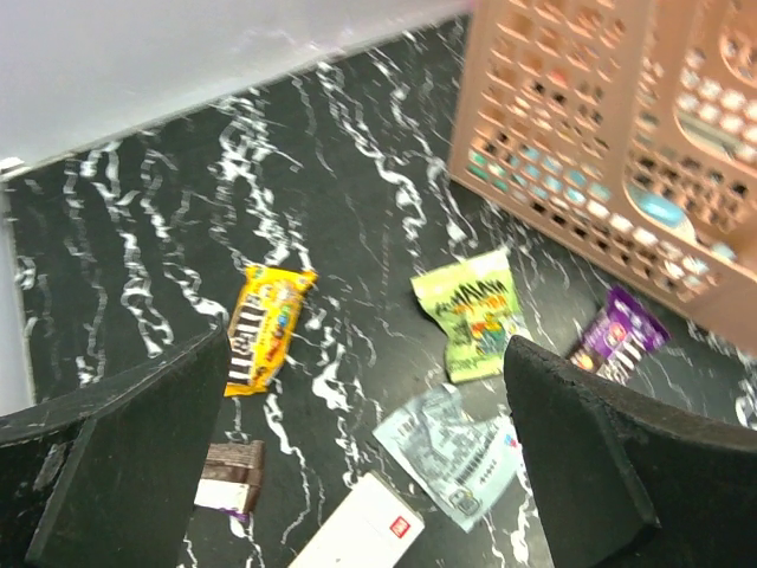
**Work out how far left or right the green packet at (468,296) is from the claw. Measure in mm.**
right 87 mm

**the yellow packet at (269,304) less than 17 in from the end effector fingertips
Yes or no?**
yes

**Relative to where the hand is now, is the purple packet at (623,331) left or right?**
right

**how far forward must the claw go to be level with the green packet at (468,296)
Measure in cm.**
17.3 cm

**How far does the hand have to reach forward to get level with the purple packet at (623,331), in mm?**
134 mm

